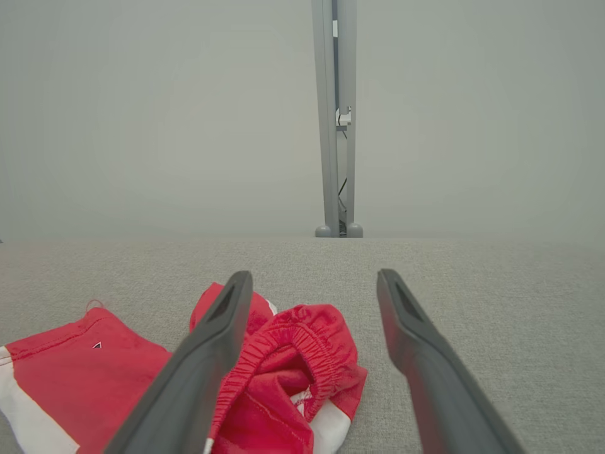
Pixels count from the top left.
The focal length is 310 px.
The surface at (397, 177) and the surface at (218, 267) differ in depth, and the closer of them is the surface at (218, 267).
Taking depth into account, the surface at (33, 244) and the surface at (84, 48) are 393 millimeters apart.
The surface at (520, 261) lies at roughly 366 millimeters from the camera.
Relative to the camera, the surface at (594, 23) sits at a depth of 483 millimeters.
The depth of the surface at (331, 167) is 679 millimeters.
